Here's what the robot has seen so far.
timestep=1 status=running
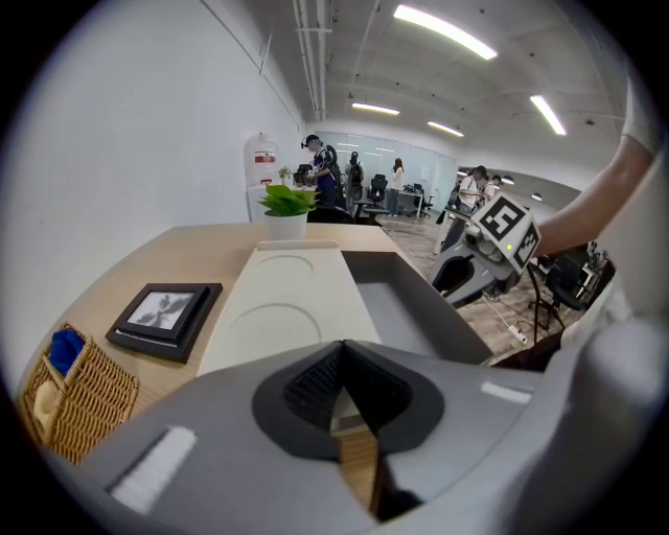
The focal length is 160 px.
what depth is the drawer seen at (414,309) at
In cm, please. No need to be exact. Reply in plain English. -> Seen from the camera, the drawer seen at (414,309) lies at a depth of 23 centimeters.
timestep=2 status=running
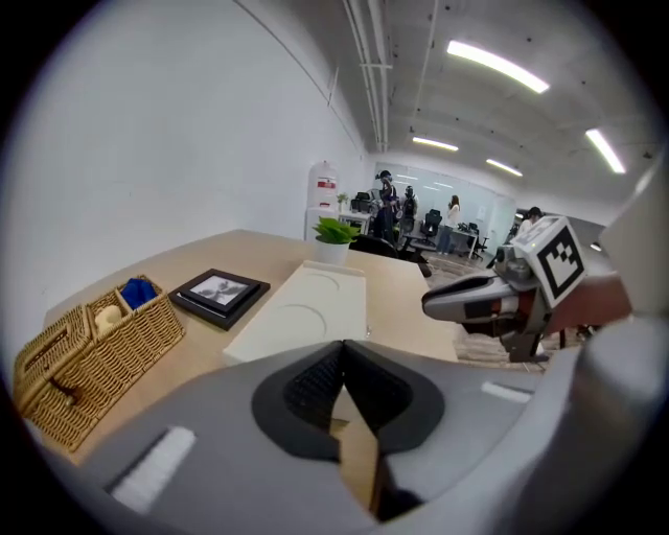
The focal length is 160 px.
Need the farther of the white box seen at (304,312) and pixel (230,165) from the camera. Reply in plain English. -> Of the white box seen at (304,312) and pixel (230,165), the more distant from the viewpoint is pixel (230,165).
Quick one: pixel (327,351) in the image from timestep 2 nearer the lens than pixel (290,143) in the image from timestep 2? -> yes
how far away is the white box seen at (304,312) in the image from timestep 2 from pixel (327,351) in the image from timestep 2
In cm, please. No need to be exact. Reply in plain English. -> The distance separating pixel (327,351) in the image from timestep 2 and the white box seen at (304,312) in the image from timestep 2 is roughly 12 centimeters.
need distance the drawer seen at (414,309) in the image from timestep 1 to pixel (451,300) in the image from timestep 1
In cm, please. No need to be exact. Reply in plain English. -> Measured in 3D, the distance from the drawer seen at (414,309) in the image from timestep 1 to pixel (451,300) in the image from timestep 1 is 6 centimeters.
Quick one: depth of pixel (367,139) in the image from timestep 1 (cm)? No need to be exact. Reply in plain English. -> The distance from the camera to pixel (367,139) in the image from timestep 1 comes out to 374 centimeters.
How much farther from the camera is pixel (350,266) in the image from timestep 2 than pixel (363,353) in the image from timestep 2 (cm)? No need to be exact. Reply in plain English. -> Pixel (350,266) in the image from timestep 2 is farther from the camera than pixel (363,353) in the image from timestep 2 by 45 centimeters.
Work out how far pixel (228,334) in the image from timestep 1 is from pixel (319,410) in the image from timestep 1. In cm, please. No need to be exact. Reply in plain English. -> The distance from pixel (228,334) in the image from timestep 1 to pixel (319,410) in the image from timestep 1 is 9 centimeters.
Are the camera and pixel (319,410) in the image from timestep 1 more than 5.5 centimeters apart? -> yes
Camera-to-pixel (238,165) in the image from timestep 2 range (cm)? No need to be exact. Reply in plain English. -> Pixel (238,165) in the image from timestep 2 lies at roughly 72 centimeters from the camera.
